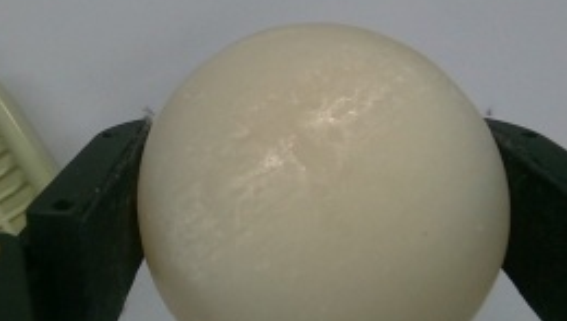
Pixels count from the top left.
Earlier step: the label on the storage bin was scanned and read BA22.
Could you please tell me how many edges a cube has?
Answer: A cube has twelve edges.
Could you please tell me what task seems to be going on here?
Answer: The gripper seems to be holding a round, pale object between its jaws, perhaps to pick it up or move it.
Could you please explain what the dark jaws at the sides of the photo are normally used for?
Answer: They are normally used for grasping and holding objects.
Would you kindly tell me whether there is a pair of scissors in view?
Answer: No, there are no scissors in view.
Pixel x=177, y=226 vs pixel x=404, y=12, which is nearer the lens? Answer in JSON.
Answer: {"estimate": "pixel x=177, y=226"}
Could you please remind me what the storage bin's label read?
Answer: The storage bin's label read BA22.
